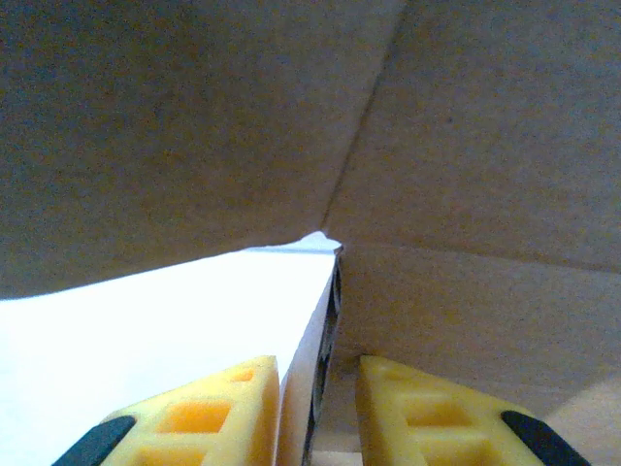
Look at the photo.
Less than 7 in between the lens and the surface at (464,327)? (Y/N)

Y

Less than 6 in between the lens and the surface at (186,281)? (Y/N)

N

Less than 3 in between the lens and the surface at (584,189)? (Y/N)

Y

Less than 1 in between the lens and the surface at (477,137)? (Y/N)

N

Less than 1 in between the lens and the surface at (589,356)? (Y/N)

N

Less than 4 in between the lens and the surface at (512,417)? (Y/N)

Y

